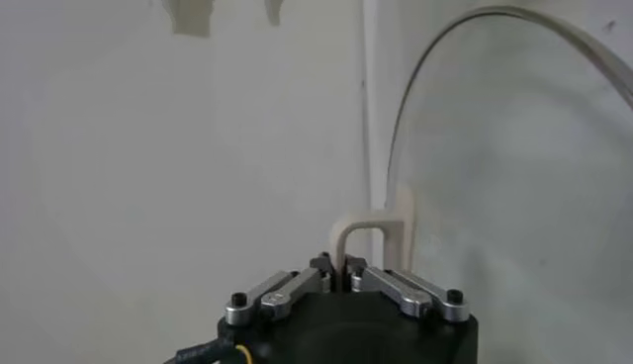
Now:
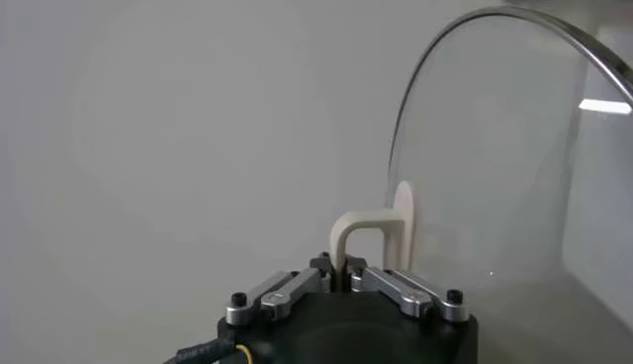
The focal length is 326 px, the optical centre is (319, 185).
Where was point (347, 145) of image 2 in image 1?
[134, 167]
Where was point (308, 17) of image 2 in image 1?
[71, 22]
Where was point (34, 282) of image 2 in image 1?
out of view
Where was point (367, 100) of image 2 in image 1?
[150, 116]
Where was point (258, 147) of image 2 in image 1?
[25, 171]
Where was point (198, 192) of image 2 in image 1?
out of view
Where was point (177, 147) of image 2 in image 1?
out of view
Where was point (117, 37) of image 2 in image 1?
out of view
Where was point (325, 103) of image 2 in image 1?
[103, 119]
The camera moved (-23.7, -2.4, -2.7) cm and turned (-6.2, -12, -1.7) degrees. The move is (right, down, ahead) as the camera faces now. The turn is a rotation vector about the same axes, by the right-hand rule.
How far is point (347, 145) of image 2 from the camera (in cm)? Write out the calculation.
Same point in image 1: (134, 167)
Lens distortion: small
Corrected for the turn = (134, 167) rotated by (6.2, 12, 1.7) degrees = (215, 130)
Disparity in x = 215 − 347 = -132 px
Pixels from centre = 215 − 319 = -104 px
Depth = (focal length × move right − pixels from centre × move ahead) / disparity = (326 × (-23.7) − (-104) × (-2.7)) / (-132) = (-7726.2 − 280.8) / (-132) = -8007 / (-132) = 60.7 cm
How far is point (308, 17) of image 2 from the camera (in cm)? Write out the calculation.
Same point in image 1: (71, 22)
Lens distortion: small
Corrected for the turn = (71, 22) rotated by (6.2, 12, 1.7) degrees = (159, -7)
Disparity in x = 159 − 308 = -149 px
Pixels from centre = 159 − 319 = -160 px
Depth = (focal length × move right − pixels from centre × move ahead) / disparity = (326 × (-23.7) − (-160) × (-2.7)) / (-149) = (-7726.2 − 432) / (-149) = -8158.2 / (-149) = 54.8 cm
